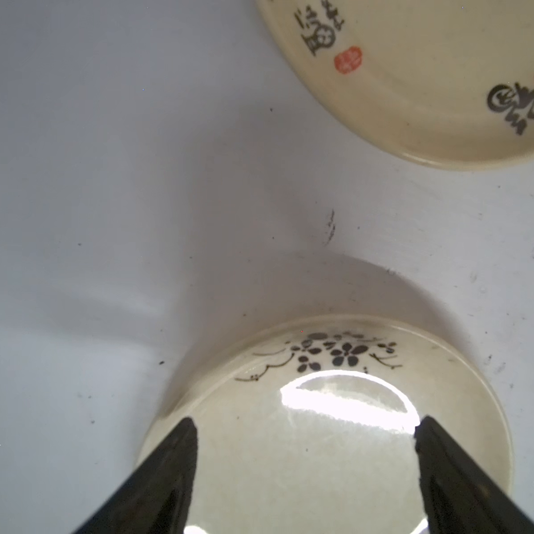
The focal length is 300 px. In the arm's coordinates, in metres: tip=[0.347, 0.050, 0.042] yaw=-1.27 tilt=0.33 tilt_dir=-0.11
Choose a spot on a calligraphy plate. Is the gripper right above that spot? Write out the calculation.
Calligraphy plate: at (311, 403)
Going straight down, the gripper lands at: (295, 379)
Offset right in the image ≈ 0.007 m
Offset up in the image ≈ -0.012 m
Image right, in the arm's axes = (cos(yaw), sin(yaw)) = (cos(-1.27), sin(-1.27)) = (0.296, -0.955)
Image up, in the arm's axes = (-sin(yaw), cos(yaw)) = (0.955, 0.296)
Move = offset right × image right + offset up × image up = 0.007 × (0.296, -0.955) + (-0.012) × (0.955, 0.296) = (-0.009, -0.010) m
New position = tip + move = (0.347, 0.050) + (-0.009, -0.010) = (0.338, 0.040) m
Length of the move = √((-0.009)² + (-0.010)²) = 0.013 m
Lined up (within 0.02 m)? 0.013 < 0.02, so yes
